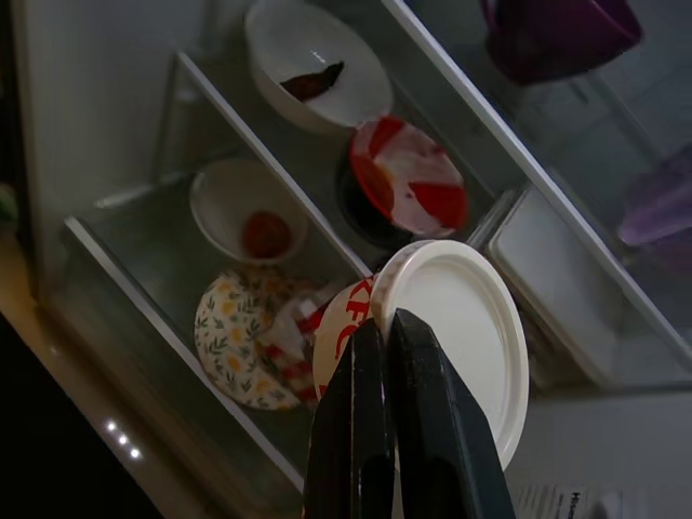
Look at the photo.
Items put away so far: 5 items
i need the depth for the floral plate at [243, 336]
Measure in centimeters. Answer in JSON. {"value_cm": 52.2}
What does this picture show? A dim, tilted view into a fridge with bowls and other items on its glass shelves, and a dark gripper at a white-lidded container in front.
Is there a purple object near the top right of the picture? Yes, there is.
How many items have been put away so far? 5 items
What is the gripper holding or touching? It appears to be gripping a paper tub with a white lid.
